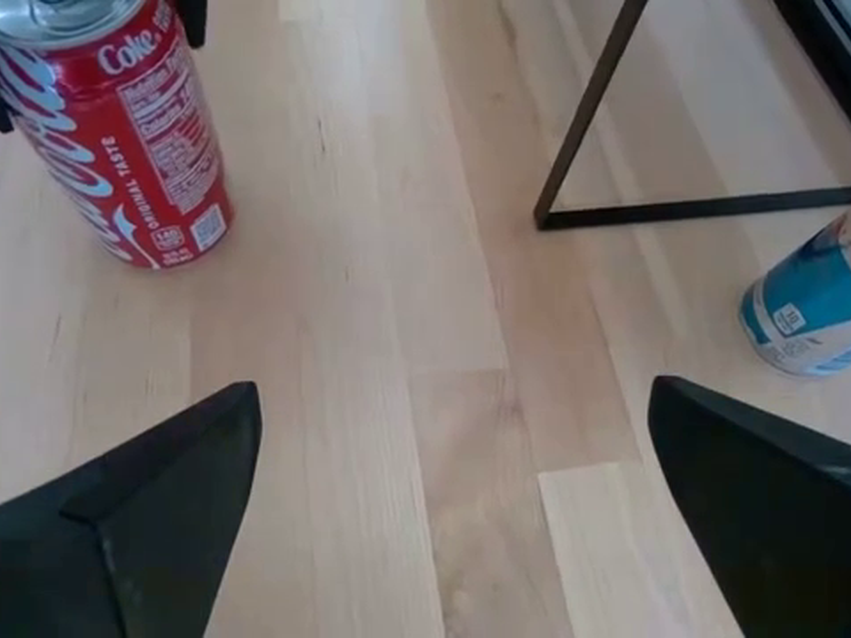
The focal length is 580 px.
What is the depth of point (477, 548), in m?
0.22
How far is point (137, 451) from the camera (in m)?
0.08
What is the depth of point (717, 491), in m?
0.09
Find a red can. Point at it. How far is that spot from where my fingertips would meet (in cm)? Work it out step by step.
Where the fingertips would meet: pixel (456, 417), depth: about 10.9 cm
Red can: pixel (89, 55), depth: about 16.6 cm
Ahead = object depth - fingertip depth = 16.6 - 10.9 = 5.7 cm
Right of the fingertips: about -10.1 cm
Down from the fingertips: about -9.5 cm
Total distance = sqrt(ahead^2 + right^2 + down^2) = sqrt(5.7^2 + (-10.1)^2 + (-9.5)^2) = 15.0 cm
